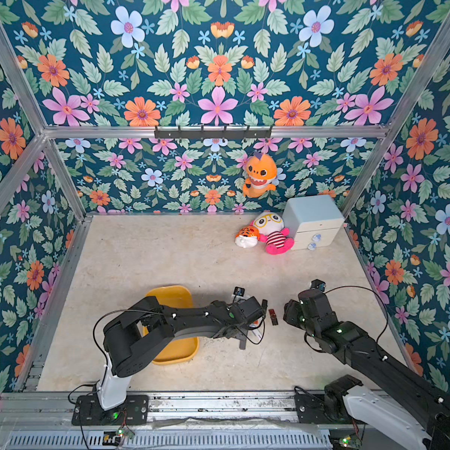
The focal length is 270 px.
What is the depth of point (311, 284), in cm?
79.6
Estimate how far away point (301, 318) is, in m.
0.74
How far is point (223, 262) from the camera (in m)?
1.07
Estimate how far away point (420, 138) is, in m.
0.85
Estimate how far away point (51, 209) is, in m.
1.05
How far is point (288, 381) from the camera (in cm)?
80.7
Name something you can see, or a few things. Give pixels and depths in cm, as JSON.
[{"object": "white mini drawer cabinet", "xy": [311, 222], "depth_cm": 100.8}, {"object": "small tiger plush toy", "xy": [248, 236], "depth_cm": 107.6}, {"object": "white pink striped plush doll", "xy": [269, 226], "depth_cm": 109.9}, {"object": "orange dinosaur plush toy", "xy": [261, 169], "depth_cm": 97.9}]
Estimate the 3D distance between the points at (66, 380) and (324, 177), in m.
1.17
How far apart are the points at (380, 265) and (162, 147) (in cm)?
92.6
